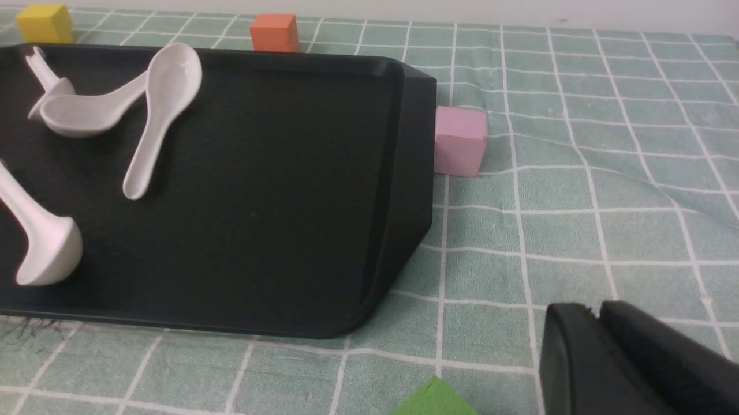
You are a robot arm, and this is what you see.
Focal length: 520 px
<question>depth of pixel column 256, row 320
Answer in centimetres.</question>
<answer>28.5</answer>
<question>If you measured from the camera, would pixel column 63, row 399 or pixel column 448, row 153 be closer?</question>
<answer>pixel column 63, row 399</answer>
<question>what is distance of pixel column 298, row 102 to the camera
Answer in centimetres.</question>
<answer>44.7</answer>
